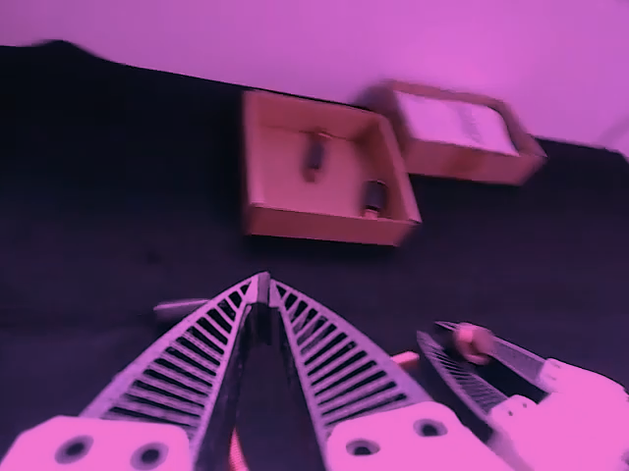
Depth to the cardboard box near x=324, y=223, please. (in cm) 40.5 cm.
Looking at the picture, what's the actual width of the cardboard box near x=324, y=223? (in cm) 17.5 cm.
